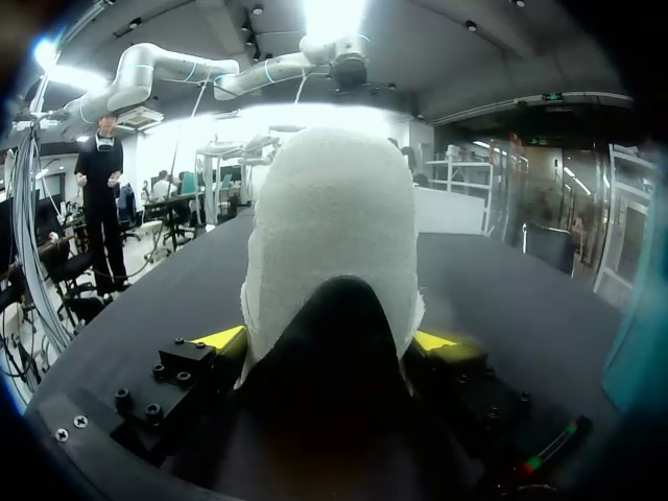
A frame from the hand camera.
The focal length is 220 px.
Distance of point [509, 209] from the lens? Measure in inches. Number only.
96.8
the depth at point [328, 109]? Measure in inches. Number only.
151.4
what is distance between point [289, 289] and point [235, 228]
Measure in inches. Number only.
17.3
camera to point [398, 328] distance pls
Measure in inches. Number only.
3.2
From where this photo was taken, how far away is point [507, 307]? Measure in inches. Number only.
6.5
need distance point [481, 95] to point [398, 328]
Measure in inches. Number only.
174.4
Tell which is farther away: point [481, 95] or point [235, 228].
point [481, 95]
